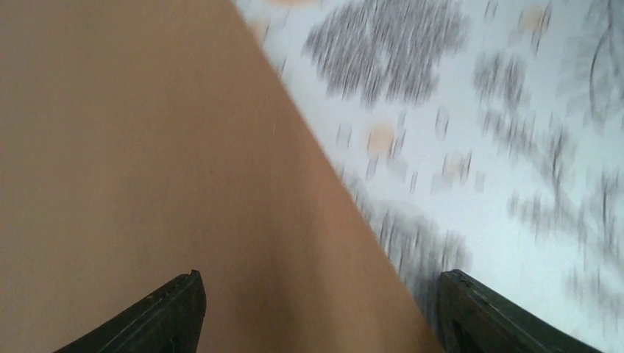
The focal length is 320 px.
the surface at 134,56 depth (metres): 0.149
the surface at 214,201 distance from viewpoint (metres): 0.119
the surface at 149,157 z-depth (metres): 0.132
